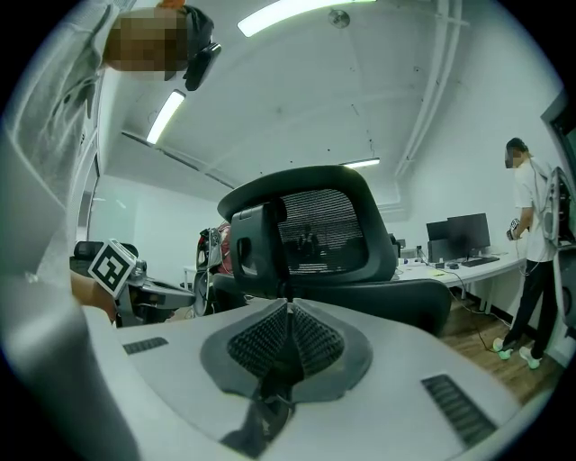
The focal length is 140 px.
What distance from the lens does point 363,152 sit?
10.143 feet

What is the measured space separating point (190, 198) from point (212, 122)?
6.621ft

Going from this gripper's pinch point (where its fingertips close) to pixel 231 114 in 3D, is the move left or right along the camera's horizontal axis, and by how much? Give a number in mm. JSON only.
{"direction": "left", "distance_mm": 1088}

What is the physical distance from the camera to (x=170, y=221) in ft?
8.589

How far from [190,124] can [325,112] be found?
272.0 centimetres

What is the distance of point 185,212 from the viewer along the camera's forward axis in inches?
118.00

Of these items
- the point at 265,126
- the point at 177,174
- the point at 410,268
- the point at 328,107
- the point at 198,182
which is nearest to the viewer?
the point at 410,268

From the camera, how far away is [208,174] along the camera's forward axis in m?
3.675

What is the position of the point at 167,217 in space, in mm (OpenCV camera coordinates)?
(-2843, -301, 2567)

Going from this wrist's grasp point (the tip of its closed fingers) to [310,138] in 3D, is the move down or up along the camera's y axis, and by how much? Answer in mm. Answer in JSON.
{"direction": "up", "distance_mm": 2170}

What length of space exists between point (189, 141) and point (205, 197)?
5.258ft

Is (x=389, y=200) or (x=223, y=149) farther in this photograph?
(x=389, y=200)

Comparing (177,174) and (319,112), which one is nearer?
(319,112)

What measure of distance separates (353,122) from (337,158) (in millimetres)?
1237

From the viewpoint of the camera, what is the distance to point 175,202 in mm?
2761

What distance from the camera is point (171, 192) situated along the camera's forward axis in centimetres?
269.1

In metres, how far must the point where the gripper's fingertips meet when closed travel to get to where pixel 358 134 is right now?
3.653

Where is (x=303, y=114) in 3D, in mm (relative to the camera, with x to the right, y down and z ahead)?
(289, -2231, 2151)

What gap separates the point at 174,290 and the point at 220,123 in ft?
10.646

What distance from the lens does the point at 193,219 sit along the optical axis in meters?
3.175

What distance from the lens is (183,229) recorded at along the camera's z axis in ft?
9.442

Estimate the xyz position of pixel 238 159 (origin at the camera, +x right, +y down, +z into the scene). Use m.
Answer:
(-1.396, -1.940, 3.369)

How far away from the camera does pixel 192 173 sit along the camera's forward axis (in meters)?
3.244

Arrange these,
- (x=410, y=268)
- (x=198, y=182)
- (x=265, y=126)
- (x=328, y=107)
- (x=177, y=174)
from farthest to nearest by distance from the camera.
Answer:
1. (x=198, y=182)
2. (x=177, y=174)
3. (x=265, y=126)
4. (x=328, y=107)
5. (x=410, y=268)

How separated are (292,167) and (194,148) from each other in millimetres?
2714

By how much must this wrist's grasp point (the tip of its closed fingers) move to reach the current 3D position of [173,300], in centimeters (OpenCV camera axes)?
(-19.6, 7.0, 7.4)
